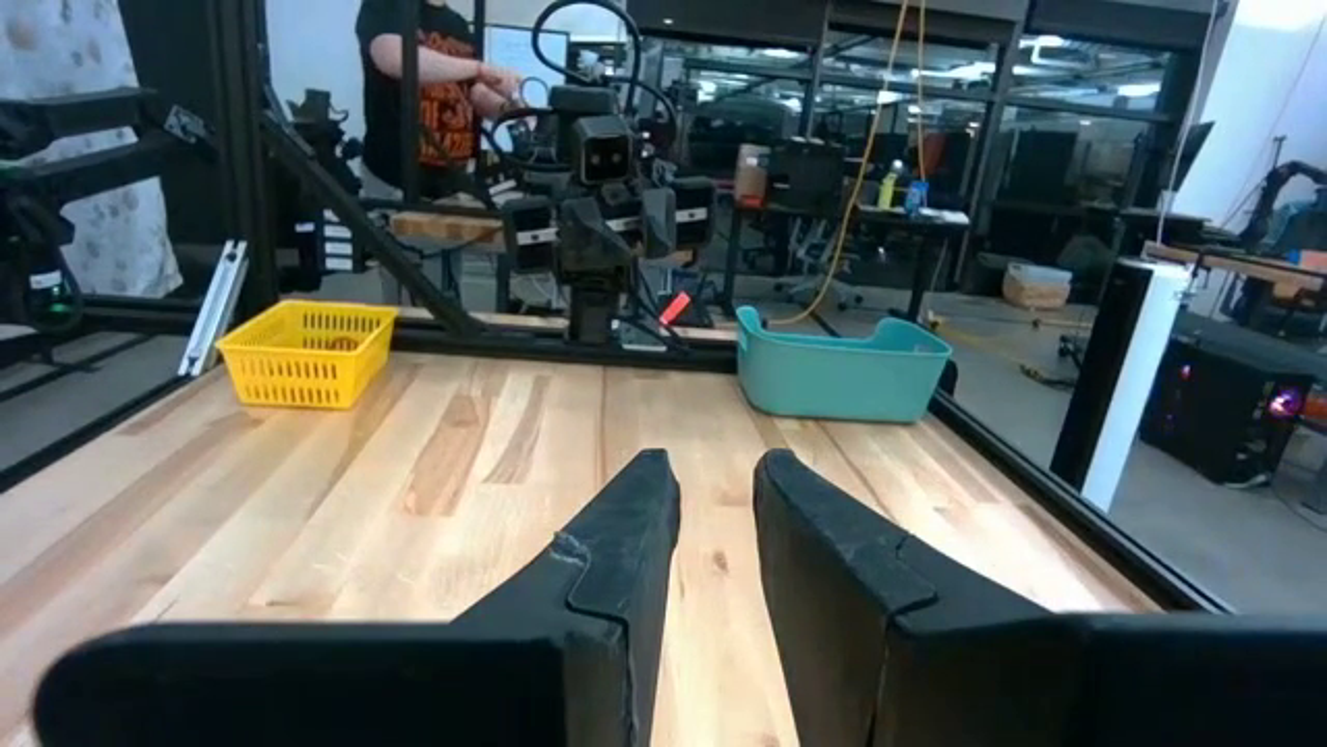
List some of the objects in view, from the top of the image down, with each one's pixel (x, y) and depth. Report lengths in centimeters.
- office chair: [809, 245], 421.9 cm
- office chair: [774, 245], 421.3 cm
- cardboard box: [1025, 287], 482.2 cm
- yellow plastic basket: [295, 353], 54.8 cm
- teal plastic bin: [892, 374], 64.4 cm
- black computer tower: [1228, 413], 269.9 cm

